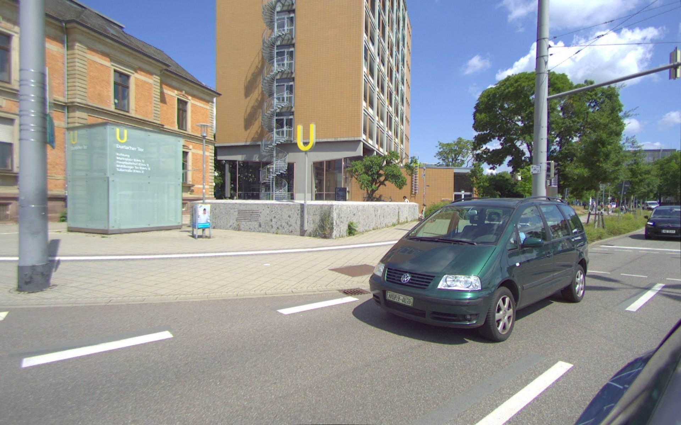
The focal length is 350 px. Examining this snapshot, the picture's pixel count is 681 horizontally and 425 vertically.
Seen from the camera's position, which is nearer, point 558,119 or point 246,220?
point 246,220

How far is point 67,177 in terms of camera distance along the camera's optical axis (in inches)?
577

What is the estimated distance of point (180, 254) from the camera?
31.3 ft

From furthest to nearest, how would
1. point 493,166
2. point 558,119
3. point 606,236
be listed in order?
point 493,166
point 558,119
point 606,236

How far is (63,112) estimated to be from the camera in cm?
2013

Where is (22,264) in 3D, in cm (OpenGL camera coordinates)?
(-545, -93, -613)

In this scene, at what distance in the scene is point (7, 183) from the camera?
17.7 m

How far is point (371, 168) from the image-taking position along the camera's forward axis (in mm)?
34600

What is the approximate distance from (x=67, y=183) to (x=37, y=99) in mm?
10484

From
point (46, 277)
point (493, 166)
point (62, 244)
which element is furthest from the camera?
point (493, 166)

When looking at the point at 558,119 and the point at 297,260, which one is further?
the point at 558,119

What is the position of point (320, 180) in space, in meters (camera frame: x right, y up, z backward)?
(-2.03, 3.44, -45.44)

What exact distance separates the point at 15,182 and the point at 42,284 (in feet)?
53.9

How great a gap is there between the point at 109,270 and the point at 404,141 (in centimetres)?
6566

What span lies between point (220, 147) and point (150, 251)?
34410mm

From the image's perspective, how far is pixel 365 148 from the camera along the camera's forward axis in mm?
41641

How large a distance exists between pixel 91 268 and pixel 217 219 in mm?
8935

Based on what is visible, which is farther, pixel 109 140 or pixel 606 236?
pixel 606 236

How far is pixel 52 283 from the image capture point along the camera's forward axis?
21.3 ft

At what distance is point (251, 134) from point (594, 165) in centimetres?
3250

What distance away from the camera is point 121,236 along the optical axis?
12.8 m

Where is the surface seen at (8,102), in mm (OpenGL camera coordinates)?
(-16453, 5120, -17687)

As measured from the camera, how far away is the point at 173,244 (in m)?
11.2
